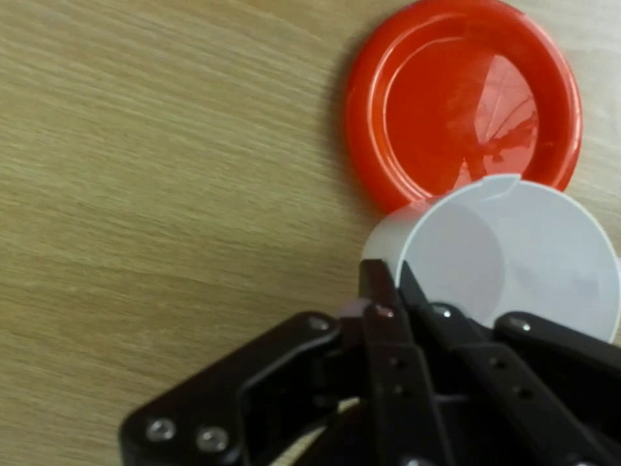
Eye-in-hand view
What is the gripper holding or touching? The white cup's rim
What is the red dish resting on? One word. Table
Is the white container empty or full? The white container looks empty.
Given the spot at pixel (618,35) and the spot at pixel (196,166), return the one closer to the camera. The spot at pixel (196,166)
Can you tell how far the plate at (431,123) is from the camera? About 0.256 meters
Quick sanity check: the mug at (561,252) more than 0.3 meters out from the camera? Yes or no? No
